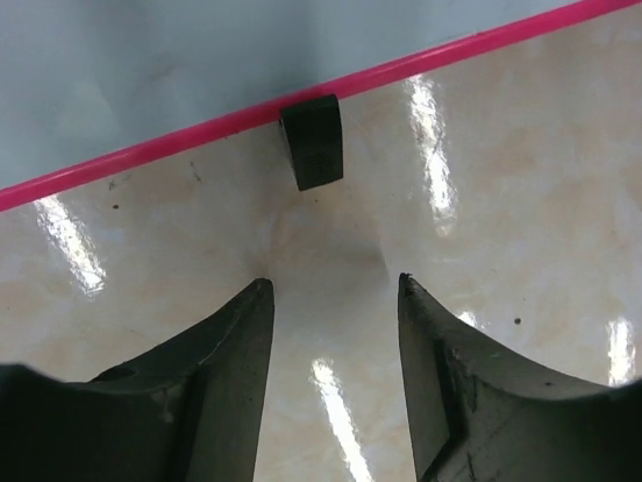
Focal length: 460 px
> Assess if point (320, 423) is at a larger distance from the camera than point (563, 162). Answer in JSON.
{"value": true}
> is point (145, 375) closer than 0.17 m to the camera
Answer in JSON.
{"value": true}
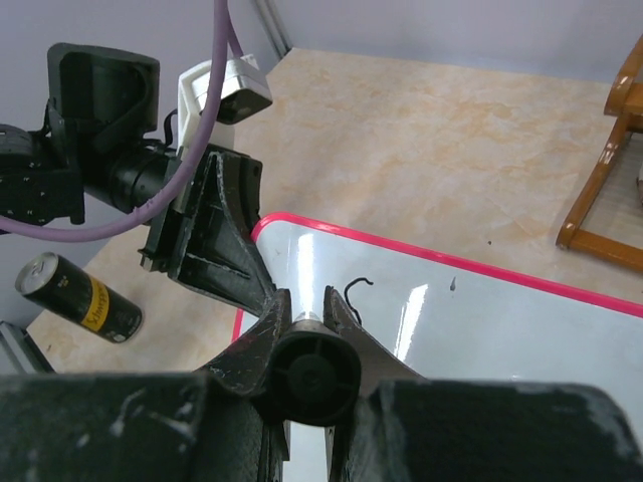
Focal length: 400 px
> Assess if point (0, 109) is at a larger distance from the camera than point (2, 174). Answer in JSON.
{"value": true}
> is point (434, 107) closer than 0.42 m to the camera
Answer in JSON.
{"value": false}
